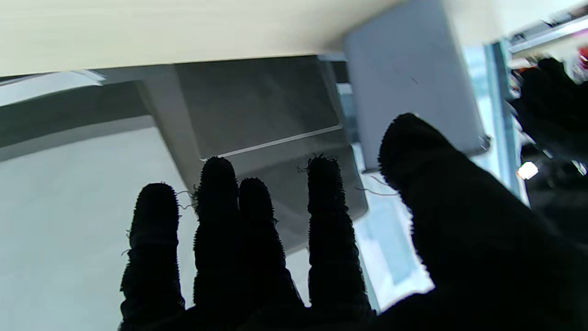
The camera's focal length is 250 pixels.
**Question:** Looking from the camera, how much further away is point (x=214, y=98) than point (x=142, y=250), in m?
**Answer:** 0.362 meters

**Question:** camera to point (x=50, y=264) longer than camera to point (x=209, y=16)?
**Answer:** yep

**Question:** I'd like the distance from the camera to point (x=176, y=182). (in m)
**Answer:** 0.423 meters

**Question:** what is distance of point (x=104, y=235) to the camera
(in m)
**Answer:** 0.375 meters

